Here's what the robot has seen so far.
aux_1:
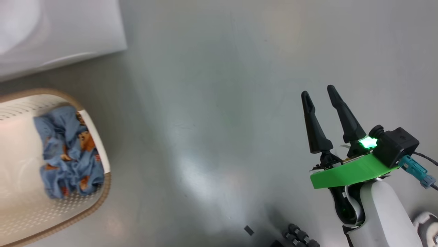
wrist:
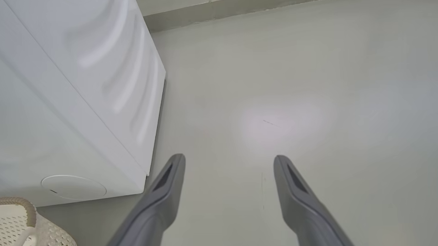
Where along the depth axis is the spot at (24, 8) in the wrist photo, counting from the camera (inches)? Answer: 8.9 in
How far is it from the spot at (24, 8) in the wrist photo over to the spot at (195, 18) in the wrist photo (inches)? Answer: 27.0 in
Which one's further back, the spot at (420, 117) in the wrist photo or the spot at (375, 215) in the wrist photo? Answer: the spot at (420, 117) in the wrist photo
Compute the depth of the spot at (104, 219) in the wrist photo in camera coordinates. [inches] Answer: 16.7 in
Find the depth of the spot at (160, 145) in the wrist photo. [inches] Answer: 20.2 in
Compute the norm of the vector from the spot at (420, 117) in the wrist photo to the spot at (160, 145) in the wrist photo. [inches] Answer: 21.2 in
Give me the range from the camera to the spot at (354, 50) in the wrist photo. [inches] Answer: 23.2 in
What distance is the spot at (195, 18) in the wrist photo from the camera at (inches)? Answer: 33.3 in
